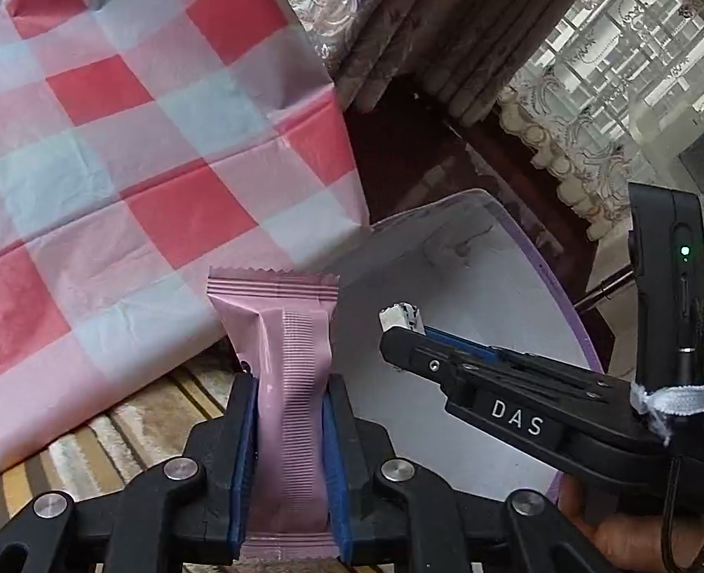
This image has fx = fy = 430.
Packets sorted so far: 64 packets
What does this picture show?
A black gripper holds a pink wrapped packet near a checked cloth or plastic sheet, with a second black gripper, a white surface with a purple edge, and curtains by a window also in view.
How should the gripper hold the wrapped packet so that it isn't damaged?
Gently, without squeezing hard
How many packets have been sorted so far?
64 packets
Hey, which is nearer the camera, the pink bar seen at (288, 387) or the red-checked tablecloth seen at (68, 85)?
the pink bar
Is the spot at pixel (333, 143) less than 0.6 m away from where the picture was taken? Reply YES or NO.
YES
